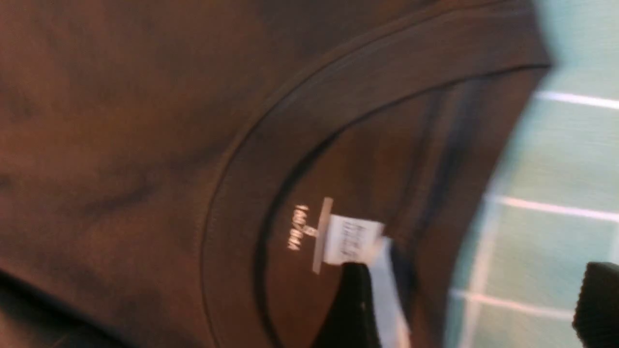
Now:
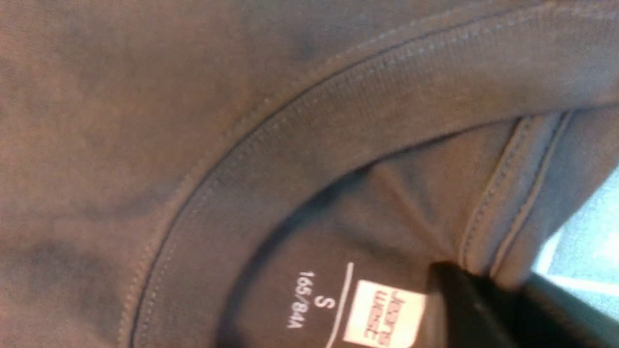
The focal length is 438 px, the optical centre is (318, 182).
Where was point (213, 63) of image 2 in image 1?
[257, 60]
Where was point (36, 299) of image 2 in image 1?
[143, 225]
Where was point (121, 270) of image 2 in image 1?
[199, 203]
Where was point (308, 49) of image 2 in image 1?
[317, 46]
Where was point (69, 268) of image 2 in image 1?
[165, 203]
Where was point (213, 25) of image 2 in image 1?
[256, 35]
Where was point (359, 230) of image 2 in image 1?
[357, 167]
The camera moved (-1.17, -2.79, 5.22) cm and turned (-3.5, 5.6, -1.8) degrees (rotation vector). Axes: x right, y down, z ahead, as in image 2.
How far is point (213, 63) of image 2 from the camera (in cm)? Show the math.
Match in image 1: (257, 60)
Lens distortion: small
With the camera's turn undone = (257, 60) rotated by (3.5, -5.6, 1.8) degrees = (215, 25)
Parallax in y = 25 - 63 = -38 px
Pixels from centre = 25 - 182 = -157 px
Depth = (focal length * move down - pixels from centre * move ahead) / parallax = (438 * (-2.79) - (-157) * 5.22) / (-38) = (-1222.02 - (-819.54)) / (-38) = -402.48 / (-38) = 10.6 cm
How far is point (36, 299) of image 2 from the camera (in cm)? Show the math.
Match in image 1: (143, 225)
Lens distortion: small
With the camera's turn undone = (143, 225) rotated by (3.5, -5.6, 1.8) degrees = (91, 193)
Parallax in y = 193 - 299 = -106 px
Pixels from centre = 193 - 182 = 11 px
Depth = (focal length * move down - pixels from centre * move ahead) / parallax = (438 * (-2.79) - 11 * 5.22) / (-106) = (-1222.02 - 57.42) / (-106) = -1279.44 / (-106) = 12.1 cm
